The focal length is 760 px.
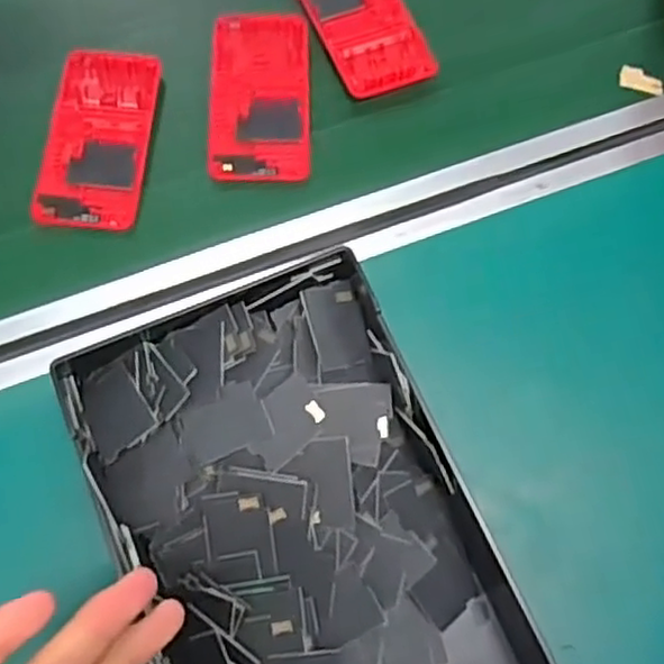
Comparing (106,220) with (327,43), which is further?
(327,43)

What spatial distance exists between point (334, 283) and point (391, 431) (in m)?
0.081

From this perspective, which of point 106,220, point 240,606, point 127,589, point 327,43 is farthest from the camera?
point 327,43

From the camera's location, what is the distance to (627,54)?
0.509 metres

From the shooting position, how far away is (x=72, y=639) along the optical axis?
0.287m

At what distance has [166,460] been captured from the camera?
35.9 centimetres

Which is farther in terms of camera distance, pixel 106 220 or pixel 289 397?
pixel 106 220

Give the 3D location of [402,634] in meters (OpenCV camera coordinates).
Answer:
(0.032, 0.143, 0.378)

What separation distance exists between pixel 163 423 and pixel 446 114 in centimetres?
30.5

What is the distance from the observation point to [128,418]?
0.358m

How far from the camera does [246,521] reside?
0.359 metres

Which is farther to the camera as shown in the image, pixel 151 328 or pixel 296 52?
pixel 296 52

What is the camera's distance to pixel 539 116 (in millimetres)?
520

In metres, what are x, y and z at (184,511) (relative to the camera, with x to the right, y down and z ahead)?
(-0.070, 0.083, 0.358)

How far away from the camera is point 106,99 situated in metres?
0.468

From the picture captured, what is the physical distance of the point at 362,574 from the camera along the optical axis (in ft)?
1.206

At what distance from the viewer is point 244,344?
0.370 m

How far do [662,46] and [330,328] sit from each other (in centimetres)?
31.3

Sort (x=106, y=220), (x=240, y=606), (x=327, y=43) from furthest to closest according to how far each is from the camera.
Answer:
(x=327, y=43) > (x=106, y=220) > (x=240, y=606)

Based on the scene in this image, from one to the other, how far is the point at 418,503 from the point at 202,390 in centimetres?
12.0

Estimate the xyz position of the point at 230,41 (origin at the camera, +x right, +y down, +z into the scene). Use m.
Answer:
(-0.067, -0.191, 0.482)

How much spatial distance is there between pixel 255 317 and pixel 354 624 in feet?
0.496

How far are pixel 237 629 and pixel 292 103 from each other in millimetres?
303
